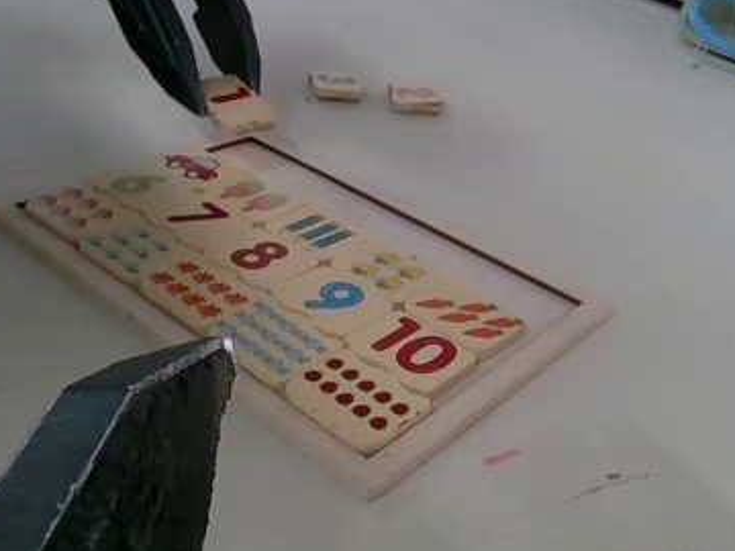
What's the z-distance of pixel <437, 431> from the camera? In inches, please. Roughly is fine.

9 inches.

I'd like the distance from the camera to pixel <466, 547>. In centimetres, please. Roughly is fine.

19 centimetres.

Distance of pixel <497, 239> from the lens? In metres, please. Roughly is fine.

0.32 metres.

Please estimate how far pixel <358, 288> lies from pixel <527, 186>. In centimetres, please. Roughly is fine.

13 centimetres.

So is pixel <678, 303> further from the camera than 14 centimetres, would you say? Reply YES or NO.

YES.

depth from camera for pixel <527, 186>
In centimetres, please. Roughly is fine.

36 centimetres.

